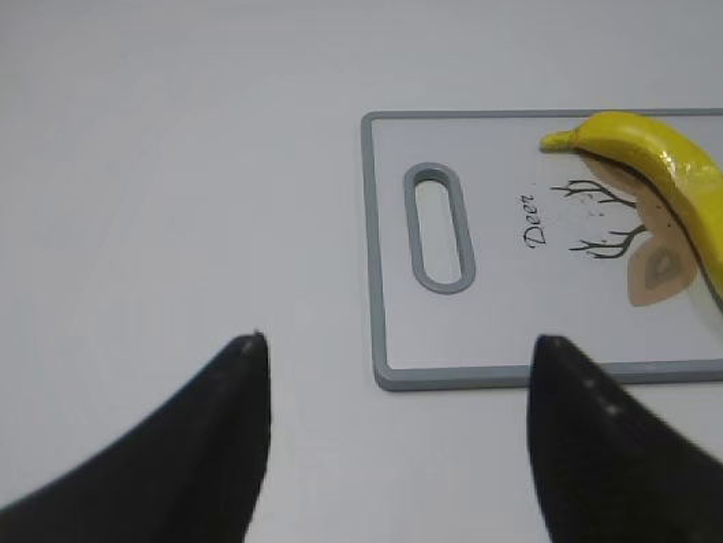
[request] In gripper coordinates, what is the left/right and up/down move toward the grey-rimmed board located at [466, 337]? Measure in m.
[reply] 0.044 m right, 0.137 m down
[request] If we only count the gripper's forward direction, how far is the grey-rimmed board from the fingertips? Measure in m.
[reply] ~0.243 m
